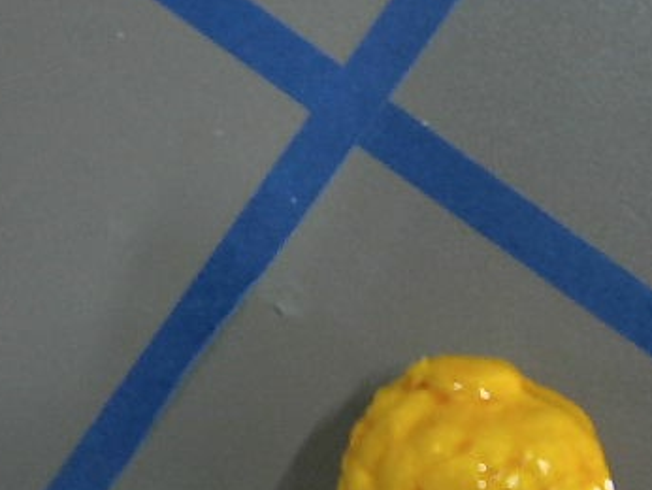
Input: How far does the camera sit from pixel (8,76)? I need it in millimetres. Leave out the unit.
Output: 164
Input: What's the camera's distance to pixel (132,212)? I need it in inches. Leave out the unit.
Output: 6.5
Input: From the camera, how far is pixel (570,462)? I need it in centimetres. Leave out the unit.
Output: 12.8
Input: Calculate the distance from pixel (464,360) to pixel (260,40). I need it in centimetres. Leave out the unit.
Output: 6.8
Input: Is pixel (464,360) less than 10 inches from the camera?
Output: yes
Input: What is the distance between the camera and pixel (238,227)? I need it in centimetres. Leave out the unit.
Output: 16.3
